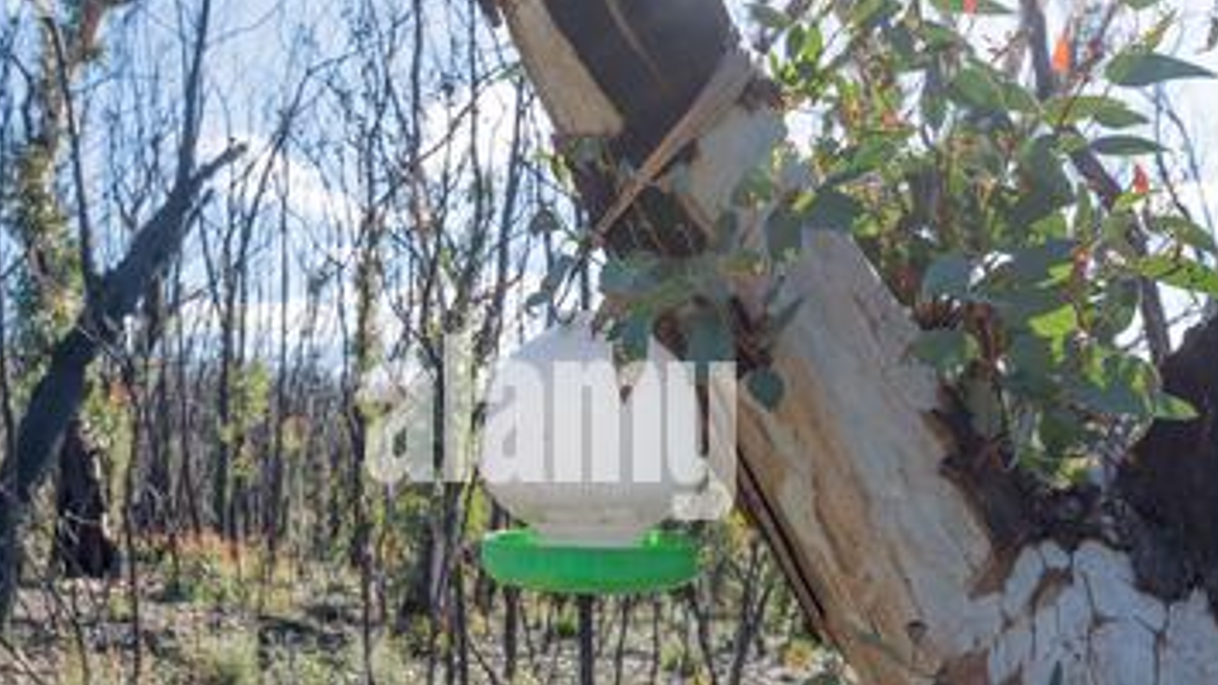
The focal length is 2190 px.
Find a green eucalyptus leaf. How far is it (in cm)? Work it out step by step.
Location: (1150, 70)
Edges: (1106, 70), (1212, 74)
Apparent span = sqrt((1212 - 1106)^2 + (74 - 70)^2) = 106 px
Physical span: about 9.8 cm
Depth = focal length * physical span / apparent span = 2190 * 9.8 / 106 = 202.5 cm
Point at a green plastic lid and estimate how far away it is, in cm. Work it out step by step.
Location: (590, 566)
Edges: (483, 562), (696, 566)
Apparent span = sqrt((696 - 483)^2 + (566 - 562)^2) = 213 px
Physical span: about 22.6 cm
Depth = focal length * physical span / apparent span = 2190 * 22.6 / 213 = 232.4 cm
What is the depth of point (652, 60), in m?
2.107
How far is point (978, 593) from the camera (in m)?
2.078
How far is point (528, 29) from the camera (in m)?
2.157
